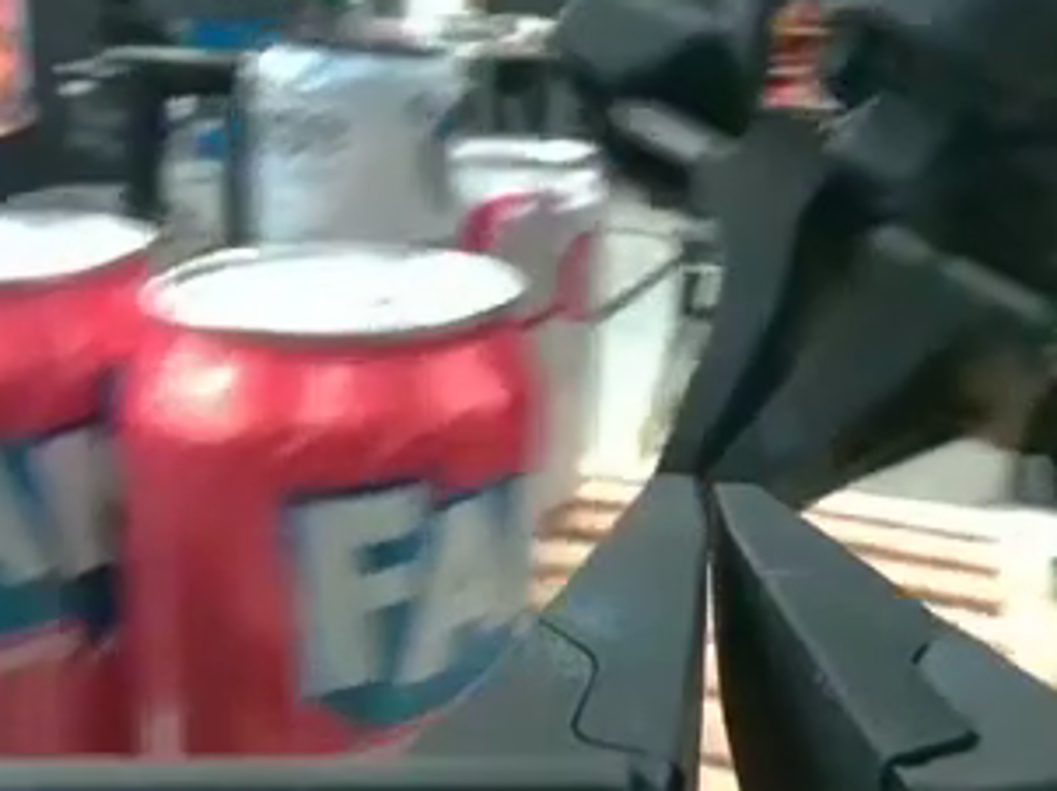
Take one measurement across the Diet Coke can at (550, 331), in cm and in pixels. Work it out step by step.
Real size ≈ 12.4 cm
Edge pixels: (524, 137), (573, 494)
Apparent size = √((573 - 524)² + (494 - 137)²) = 360 px
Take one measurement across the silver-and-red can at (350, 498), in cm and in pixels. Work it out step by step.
Real size ≈ 5.7 cm
Edge pixels: (126, 503), (521, 495)
Apparent size = √((521 - 126)² + (503 - 495)²) = 395 px
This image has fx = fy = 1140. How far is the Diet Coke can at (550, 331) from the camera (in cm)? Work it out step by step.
Depth = focal length × real size / apparent size = 1140 × 12.4 / 360 = 39.3 cm
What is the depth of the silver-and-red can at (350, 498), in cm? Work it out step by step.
Depth = focal length × real size / apparent size = 1140 × 5.7 / 395 = 16.5 cm
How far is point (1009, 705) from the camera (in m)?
0.063
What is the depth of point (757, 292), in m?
0.225
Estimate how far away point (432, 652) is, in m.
0.162
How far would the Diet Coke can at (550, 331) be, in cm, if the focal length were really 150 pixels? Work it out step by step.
Depth = focal length × real size / apparent size = 150 × 12.4 / 360 = 5.2 cm
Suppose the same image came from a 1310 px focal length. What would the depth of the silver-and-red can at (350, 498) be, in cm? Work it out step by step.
Depth = focal length × real size / apparent size = 1310 × 5.7 / 395 = 18.9 cm
